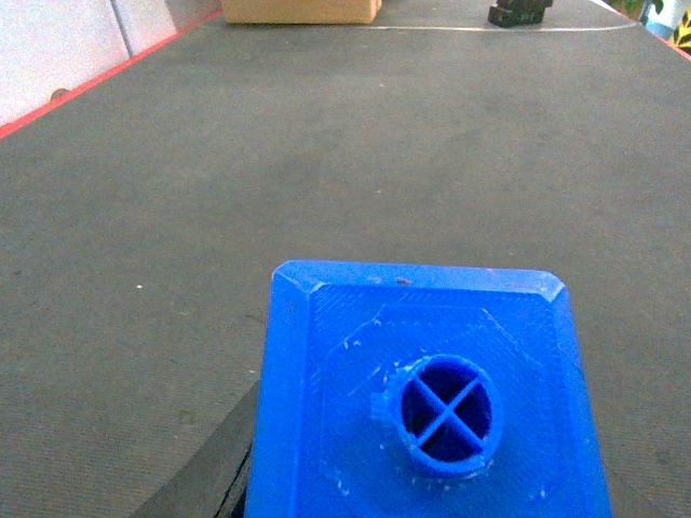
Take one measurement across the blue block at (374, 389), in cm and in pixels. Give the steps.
True size ~ 4.7 cm
Edges: (260, 389), (585, 389)
Size in pixels = 585 - 260 = 325 px
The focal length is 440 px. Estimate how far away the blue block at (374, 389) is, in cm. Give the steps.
Distance = focal length * true size / size in pixels = 440 * 4.7 / 325 = 6.4 cm
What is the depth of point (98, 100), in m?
0.879
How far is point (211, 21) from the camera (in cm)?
146.5
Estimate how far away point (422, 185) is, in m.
0.576
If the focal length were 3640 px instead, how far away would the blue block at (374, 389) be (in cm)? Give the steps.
Distance = focal length * true size / size in pixels = 3640 * 4.7 / 325 = 52.6 cm
